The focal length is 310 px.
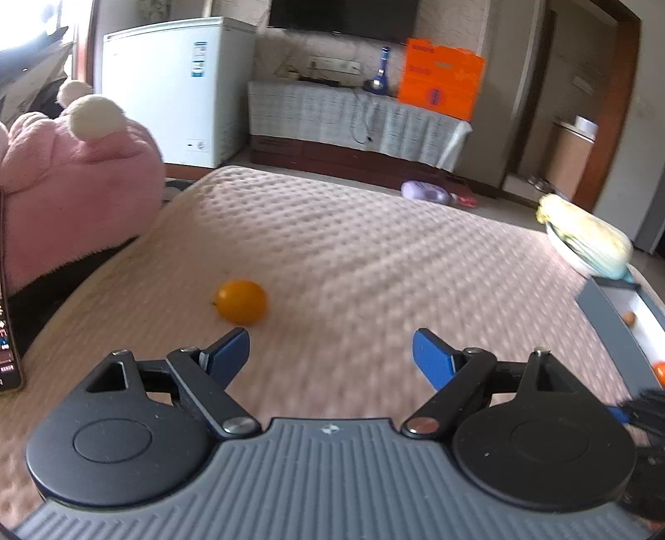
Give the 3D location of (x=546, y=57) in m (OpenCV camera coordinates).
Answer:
(2.316, -2.194, 2.177)

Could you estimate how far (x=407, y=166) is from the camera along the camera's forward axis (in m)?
1.648

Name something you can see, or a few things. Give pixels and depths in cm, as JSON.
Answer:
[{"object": "orange carton", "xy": [441, 81], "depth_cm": 134.6}, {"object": "pink plush toy", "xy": [75, 183], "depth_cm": 19.0}, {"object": "white chest freezer", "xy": [166, 87], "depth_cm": 129.8}, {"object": "yellow-orange citrus", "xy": [241, 301], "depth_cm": 21.2}]

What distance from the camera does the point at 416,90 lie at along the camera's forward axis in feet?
4.666

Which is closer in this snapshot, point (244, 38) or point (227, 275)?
point (227, 275)

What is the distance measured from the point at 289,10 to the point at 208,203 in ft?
6.124

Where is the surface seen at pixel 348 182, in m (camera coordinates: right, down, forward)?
(0.092, -0.442, 1.710)

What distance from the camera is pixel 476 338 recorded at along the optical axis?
25.1 cm

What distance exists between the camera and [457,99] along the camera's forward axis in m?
1.382

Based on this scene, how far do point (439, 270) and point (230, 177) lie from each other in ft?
1.045

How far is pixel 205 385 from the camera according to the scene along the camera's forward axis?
7.7cm

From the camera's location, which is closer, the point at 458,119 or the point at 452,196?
the point at 458,119

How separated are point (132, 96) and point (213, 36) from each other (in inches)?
24.02

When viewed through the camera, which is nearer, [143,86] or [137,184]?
[137,184]

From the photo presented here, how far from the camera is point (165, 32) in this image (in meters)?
1.106

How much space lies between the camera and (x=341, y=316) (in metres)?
0.252

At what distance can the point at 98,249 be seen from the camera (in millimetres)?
210

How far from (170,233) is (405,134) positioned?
1512 mm
